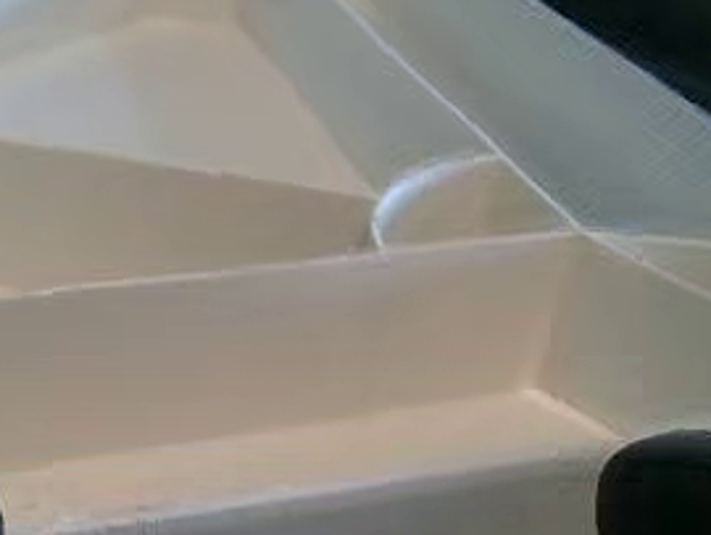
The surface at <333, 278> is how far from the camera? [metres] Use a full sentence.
Along the camera's viewing axis, the surface at <333, 278> is 0.152 metres out.

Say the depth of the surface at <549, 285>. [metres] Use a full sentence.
In camera coordinates, the surface at <549, 285> has a depth of 0.165 metres.

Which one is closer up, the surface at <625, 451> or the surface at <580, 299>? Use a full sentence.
Of the surface at <625, 451> and the surface at <580, 299>, the one in front from the camera's view is the surface at <625, 451>.

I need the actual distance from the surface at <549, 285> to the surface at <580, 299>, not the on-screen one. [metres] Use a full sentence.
The Euclidean distance from the surface at <549, 285> to the surface at <580, 299> measures 0.005 metres.

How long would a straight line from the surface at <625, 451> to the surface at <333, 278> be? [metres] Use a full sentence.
The Euclidean distance from the surface at <625, 451> to the surface at <333, 278> measures 0.058 metres.

